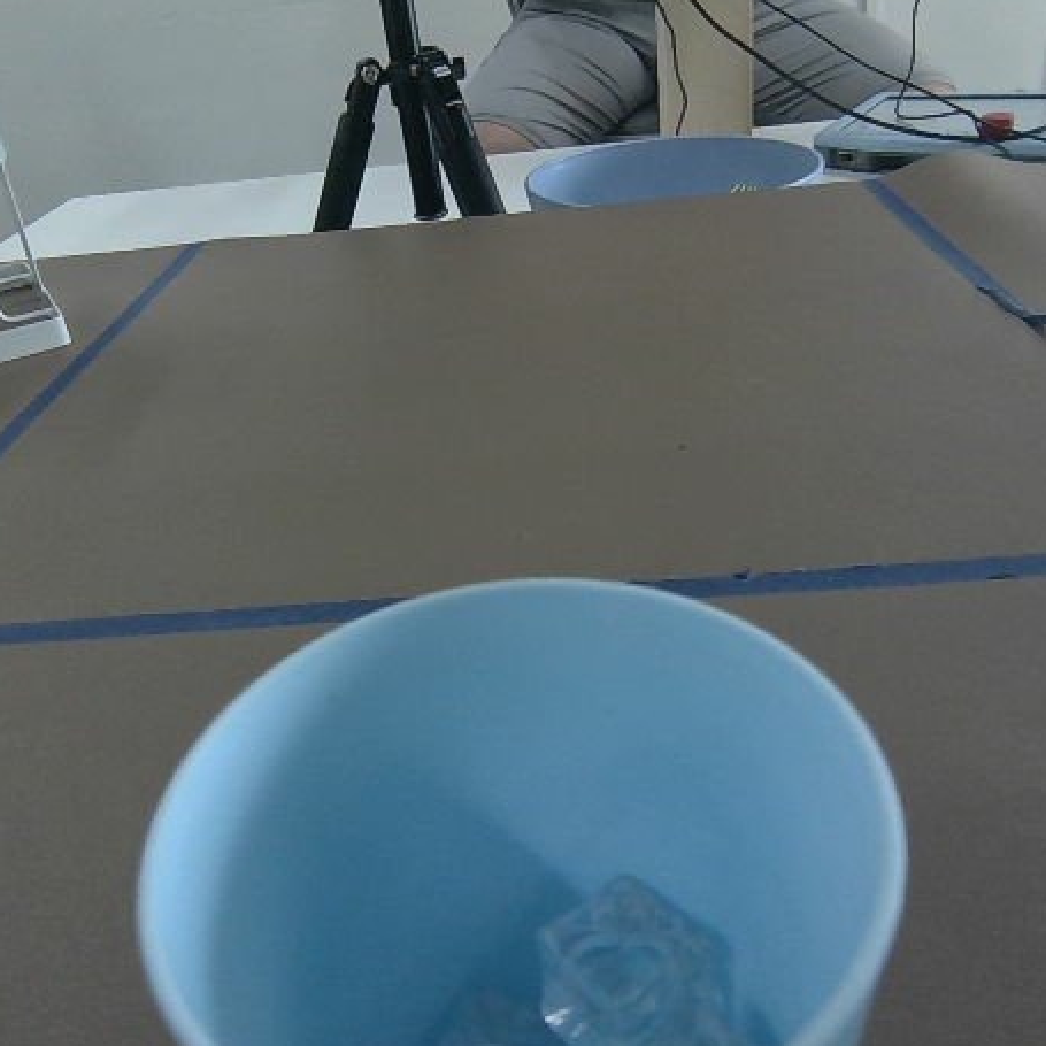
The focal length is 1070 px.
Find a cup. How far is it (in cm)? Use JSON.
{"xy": [433, 782], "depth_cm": 14.8}
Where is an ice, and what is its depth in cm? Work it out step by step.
Location: (633, 968)
Opposite edges: (543, 967), (727, 967)
Apparent size = 727 − 543 = 184 px
Physical size ≈ 2.5 cm
Distance = focal length × physical size / apparent size = 1070 × 2.5 / 184 = 14.5 cm
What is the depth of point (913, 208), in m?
0.567
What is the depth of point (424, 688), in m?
0.142
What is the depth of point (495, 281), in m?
0.536
